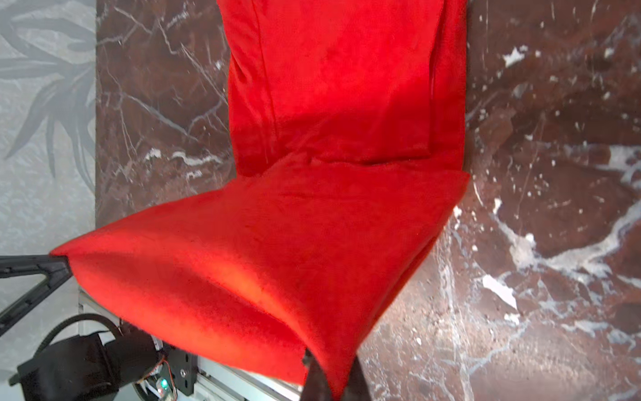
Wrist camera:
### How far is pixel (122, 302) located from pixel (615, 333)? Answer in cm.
about 30.9 centimeters

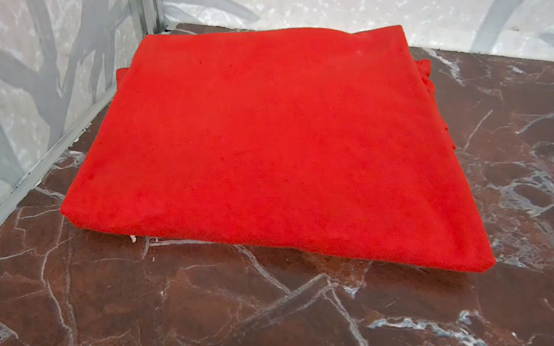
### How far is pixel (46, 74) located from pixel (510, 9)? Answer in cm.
about 46.6 centimeters

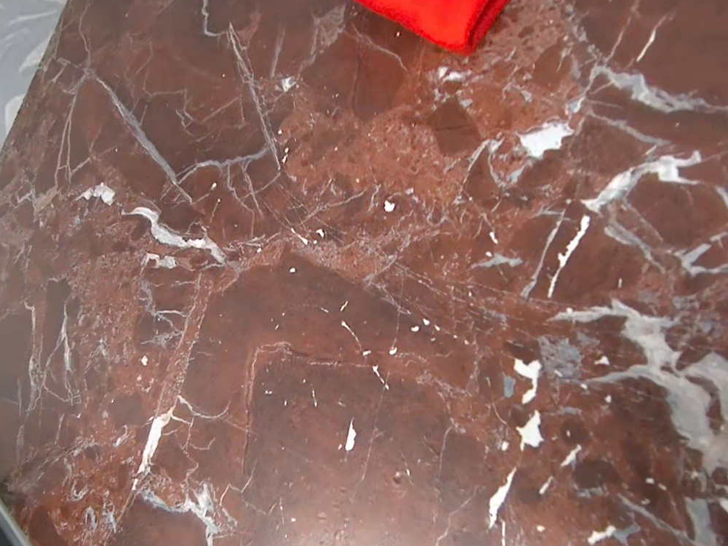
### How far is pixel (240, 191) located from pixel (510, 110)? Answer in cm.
about 16.9 centimeters

